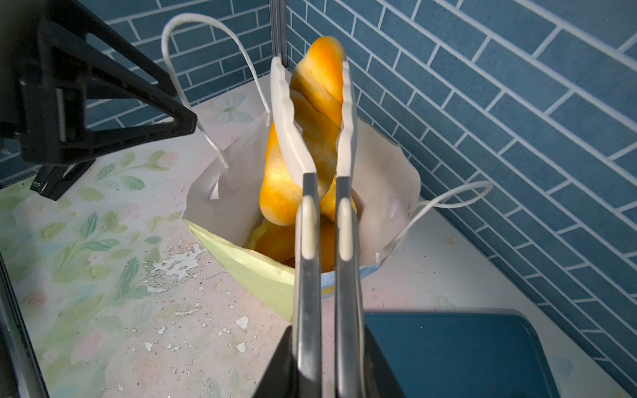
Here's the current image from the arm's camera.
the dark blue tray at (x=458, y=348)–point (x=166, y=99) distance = 53.0 centimeters.
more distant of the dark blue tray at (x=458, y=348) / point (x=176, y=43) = Point (x=176, y=43).
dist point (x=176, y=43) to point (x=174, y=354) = 59.7 centimeters.
